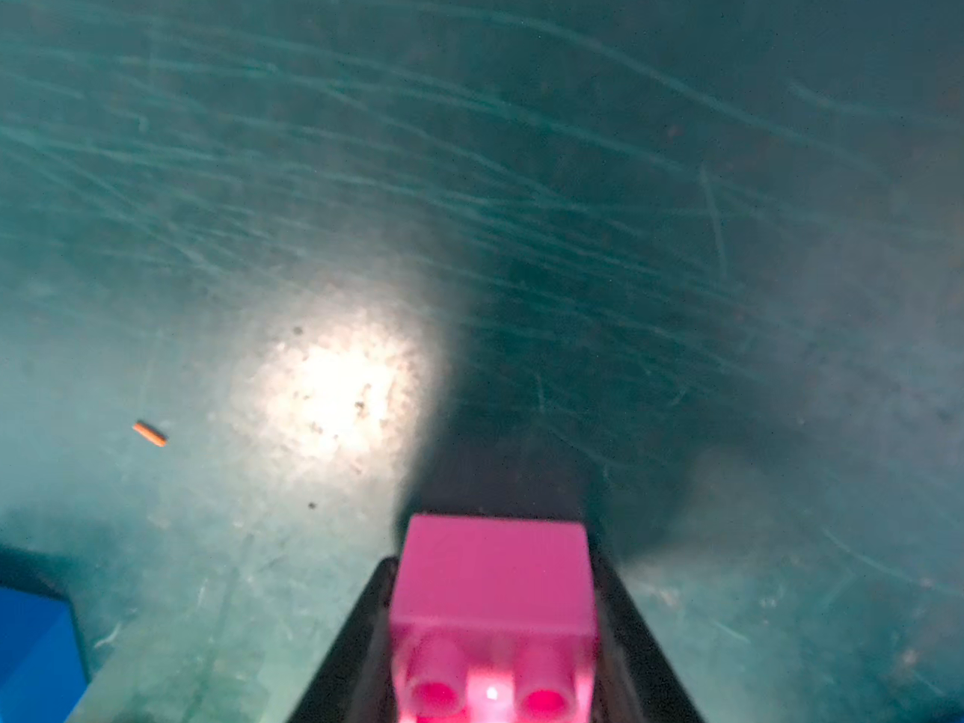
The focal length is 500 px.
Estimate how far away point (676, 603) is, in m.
0.098
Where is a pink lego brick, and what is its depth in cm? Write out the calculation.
Location: (493, 597)
Edges: (393, 648), (597, 648)
Apparent size = 597 - 393 = 204 px
Real size ~ 3.0 cm
Distance from the camera = focal length * real size / apparent size = 500 * 3.0 / 204 = 7.4 cm
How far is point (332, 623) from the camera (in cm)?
10.8
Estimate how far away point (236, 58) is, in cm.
6.6
